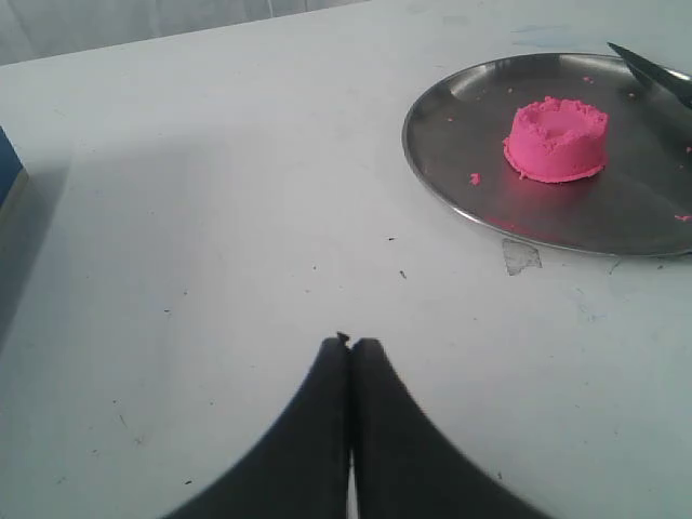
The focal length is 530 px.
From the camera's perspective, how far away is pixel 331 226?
1.183ft

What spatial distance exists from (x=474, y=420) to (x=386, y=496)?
0.199 m

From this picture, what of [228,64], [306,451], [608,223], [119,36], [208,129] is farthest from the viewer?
[119,36]

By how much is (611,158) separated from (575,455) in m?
0.240

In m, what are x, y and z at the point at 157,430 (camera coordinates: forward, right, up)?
(0.254, -0.089, -0.092)

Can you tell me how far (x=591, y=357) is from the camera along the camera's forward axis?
0.878ft

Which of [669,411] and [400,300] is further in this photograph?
[400,300]

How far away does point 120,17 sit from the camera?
0.675m

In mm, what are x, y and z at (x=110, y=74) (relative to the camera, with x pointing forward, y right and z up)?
(602, -262, 181)

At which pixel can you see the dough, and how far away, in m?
(554, 140), 0.360 m

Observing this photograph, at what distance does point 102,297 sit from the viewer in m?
0.324

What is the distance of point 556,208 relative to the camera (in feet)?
1.160

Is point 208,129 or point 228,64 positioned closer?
point 208,129

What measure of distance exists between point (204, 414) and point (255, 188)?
0.619 ft

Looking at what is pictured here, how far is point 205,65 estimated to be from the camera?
59.9 cm

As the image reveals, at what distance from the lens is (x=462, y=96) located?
1.524 feet

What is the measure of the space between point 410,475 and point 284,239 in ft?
0.953

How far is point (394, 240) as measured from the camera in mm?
345
